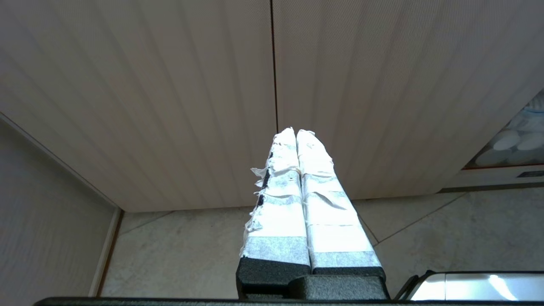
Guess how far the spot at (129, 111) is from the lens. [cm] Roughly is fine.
around 41 cm

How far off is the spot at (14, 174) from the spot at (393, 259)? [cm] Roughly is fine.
around 80 cm

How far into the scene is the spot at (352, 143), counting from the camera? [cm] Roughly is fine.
around 51 cm

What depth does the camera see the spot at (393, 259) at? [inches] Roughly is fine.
around 26 in

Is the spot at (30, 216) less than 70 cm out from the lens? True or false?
true

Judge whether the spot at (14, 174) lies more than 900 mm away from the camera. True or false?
false

